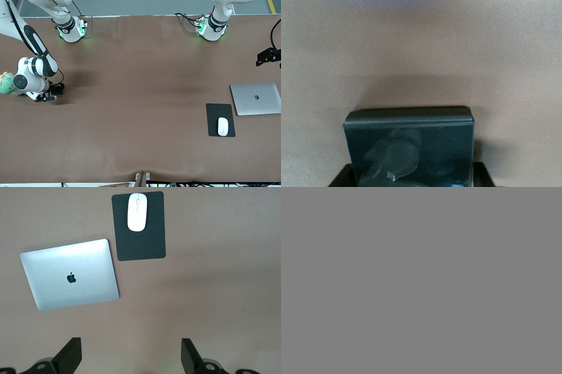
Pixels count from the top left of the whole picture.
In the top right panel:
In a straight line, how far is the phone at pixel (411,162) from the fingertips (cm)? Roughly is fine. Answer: 4 centimetres
